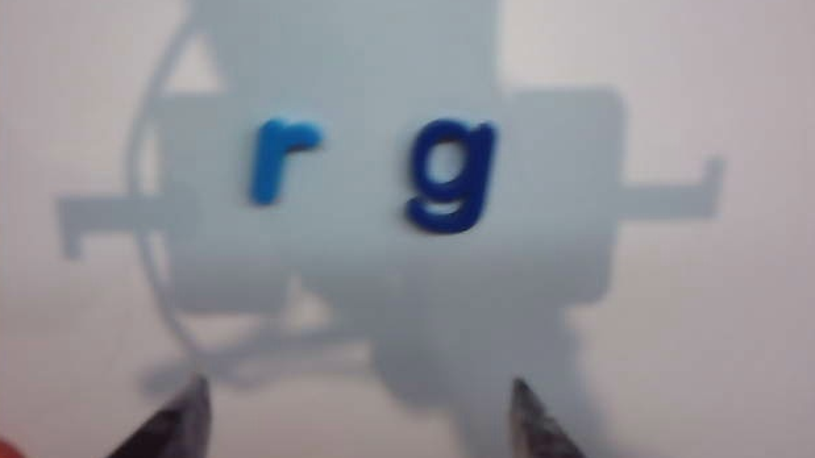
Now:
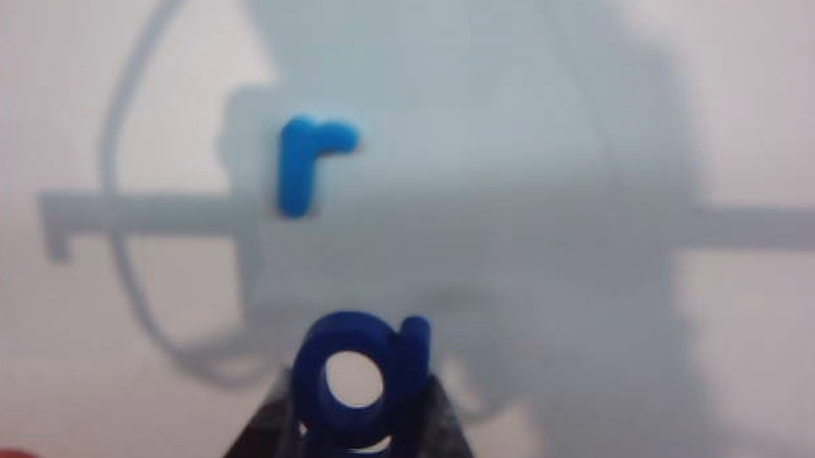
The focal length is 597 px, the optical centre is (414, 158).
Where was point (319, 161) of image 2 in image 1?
[287, 158]
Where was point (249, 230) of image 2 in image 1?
[227, 218]
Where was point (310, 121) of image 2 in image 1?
[282, 123]
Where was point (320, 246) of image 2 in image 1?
[287, 231]
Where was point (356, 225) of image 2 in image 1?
[318, 212]
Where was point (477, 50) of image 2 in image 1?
[415, 67]
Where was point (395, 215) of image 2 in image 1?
[351, 202]
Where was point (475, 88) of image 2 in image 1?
[415, 97]
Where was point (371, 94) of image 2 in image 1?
[332, 101]
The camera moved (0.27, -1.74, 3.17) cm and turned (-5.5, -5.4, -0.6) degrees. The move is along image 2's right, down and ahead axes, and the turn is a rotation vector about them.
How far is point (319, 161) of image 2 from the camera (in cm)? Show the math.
In image 1: (287, 158)
Lens distortion: small
Without the rotation = (287, 158) rotated by (5.5, 5.4, 0.6) degrees = (345, 100)
Shift in y = 100 - 161 = -61 px
Pixels from centre = 100 - 158 = -58 px
Depth = (focal length × move down - pixels from centre × move ahead) / shift = (597 × (-1.74) - (-58) × 3.17) / (-61) = (-1038.78 - (-183.86)) / (-61) = -854.92 / (-61) = 14.0 cm
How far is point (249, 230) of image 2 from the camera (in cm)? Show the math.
In image 1: (227, 218)
Lens distortion: small
Without the rotation = (227, 218) rotated by (5.5, 5.4, 0.6) degrees = (288, 158)
Shift in y = 158 - 230 = -72 px
Pixels from centre = 158 - 158 = 0 px
Depth = (focal length × move down - pixels from centre × move ahead) / shift = (597 × (-1.74) - 0 × 3.17) / (-72) = (-1038.78 - 0) / (-72) = -1038.78 / (-72) = 14.4 cm
